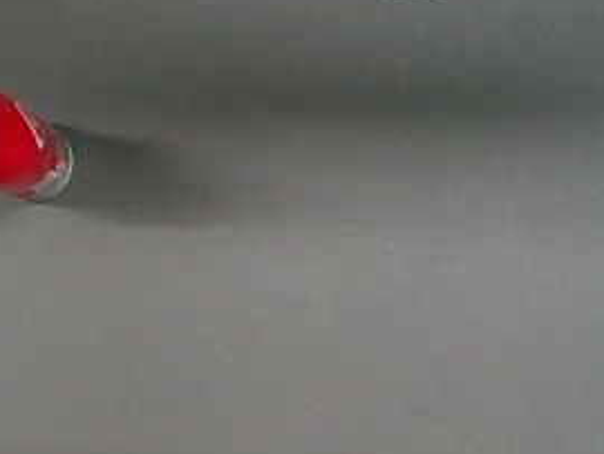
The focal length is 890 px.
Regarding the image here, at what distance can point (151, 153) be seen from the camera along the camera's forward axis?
59.9cm

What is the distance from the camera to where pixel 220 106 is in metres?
0.603

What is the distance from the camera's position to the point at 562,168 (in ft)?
2.050

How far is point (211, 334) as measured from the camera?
0.602m

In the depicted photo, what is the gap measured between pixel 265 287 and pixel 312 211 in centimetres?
6.0

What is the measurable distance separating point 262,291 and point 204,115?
0.411ft

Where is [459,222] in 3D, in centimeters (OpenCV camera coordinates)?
(10.6, -0.2, 61.8)

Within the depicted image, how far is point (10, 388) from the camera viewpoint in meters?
0.589

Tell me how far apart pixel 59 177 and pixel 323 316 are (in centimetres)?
19.9

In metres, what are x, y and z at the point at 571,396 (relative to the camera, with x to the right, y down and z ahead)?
(0.185, 0.118, 0.625)

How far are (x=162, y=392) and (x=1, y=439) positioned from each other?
0.386 feet

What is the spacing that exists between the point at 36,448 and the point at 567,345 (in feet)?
1.222

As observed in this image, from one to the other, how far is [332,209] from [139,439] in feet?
0.677

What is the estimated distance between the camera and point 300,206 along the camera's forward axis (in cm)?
60.8

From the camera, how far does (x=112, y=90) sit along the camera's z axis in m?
0.598

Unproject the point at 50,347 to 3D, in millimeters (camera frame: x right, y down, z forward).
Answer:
(-172, 82, 592)

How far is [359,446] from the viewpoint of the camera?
2.001 feet

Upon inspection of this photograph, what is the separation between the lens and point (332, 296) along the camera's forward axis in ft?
1.998
